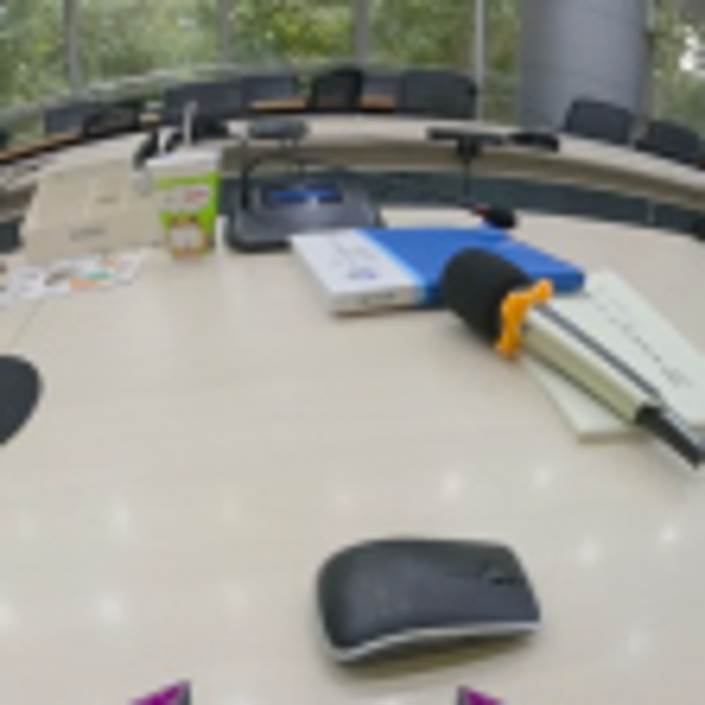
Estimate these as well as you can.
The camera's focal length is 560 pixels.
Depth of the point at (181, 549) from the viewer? 0.277 metres
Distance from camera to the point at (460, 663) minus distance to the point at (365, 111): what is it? -3.194 metres
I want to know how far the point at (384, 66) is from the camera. 4.994 metres
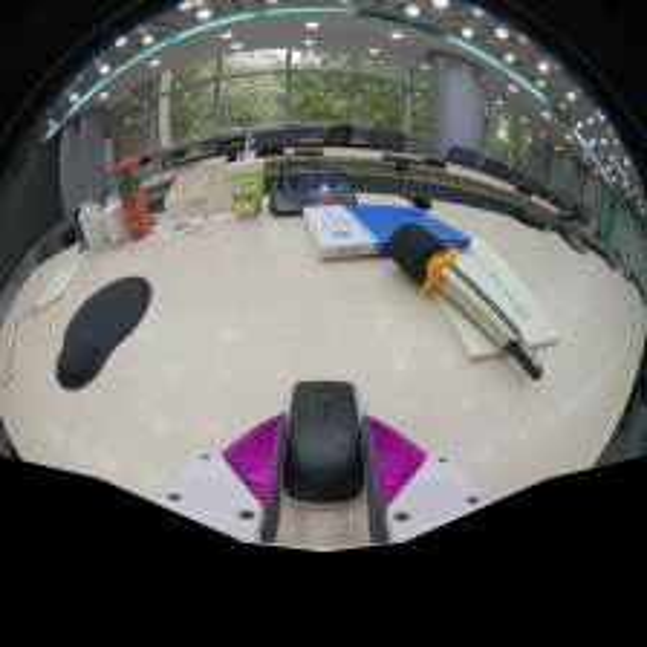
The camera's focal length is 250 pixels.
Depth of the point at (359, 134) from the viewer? 3.517 metres
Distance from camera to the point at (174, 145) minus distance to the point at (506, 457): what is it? 3.301 metres
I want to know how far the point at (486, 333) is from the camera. 0.263 metres
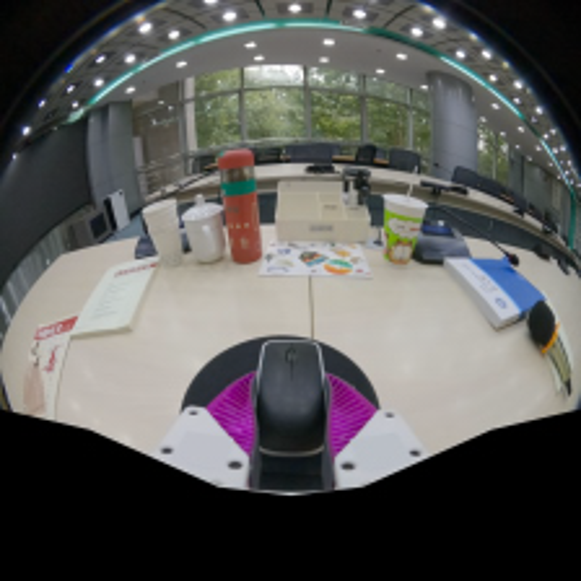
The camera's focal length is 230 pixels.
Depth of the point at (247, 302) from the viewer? 0.359 metres
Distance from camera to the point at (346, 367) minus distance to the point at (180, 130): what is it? -3.331 metres
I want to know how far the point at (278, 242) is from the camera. 0.529 metres
